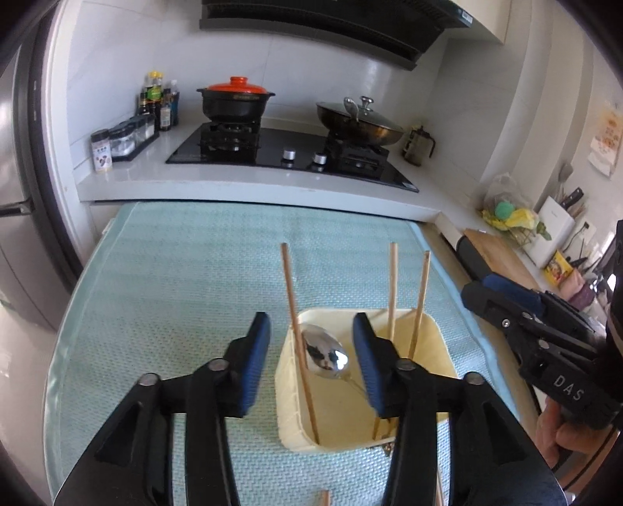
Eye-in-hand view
(1) What's the depth to the spot at (414, 325) in centimeters? Reply in plain English.
Solution: Estimated at 23.2 cm.
(2) does the spot at (412, 194) sit closer to the lens than the spot at (422, 304) does
True or false?
Solution: False
(3) The spot at (271, 204) is how far from the camera in centimeters? Reply in plain English.
Solution: 54.0 cm or so.
(4) Camera-to-spot at (284, 290) range in centimeters? Reply in plain English.
Solution: The camera is 37.3 cm from the spot at (284, 290).
(5) How much distance separates the camera from the spot at (168, 199) in centimeters? Reply in plain English.
Solution: About 47.3 cm from the camera.
(6) At what distance from the camera does the spot at (197, 76) appear in centimeters? Reply in plain English.
Solution: Looks like 67.6 cm.
(7) Not the pixel distance, the real one: how far is the spot at (422, 304) from the spot at (168, 199) in centimeters? Reply in plain English.
Solution: It's about 53.7 cm.
(8) How far are the spot at (271, 204) and the spot at (197, 76) from each other in centimeters? Reply in plain English.
Solution: Looks like 70.9 cm.
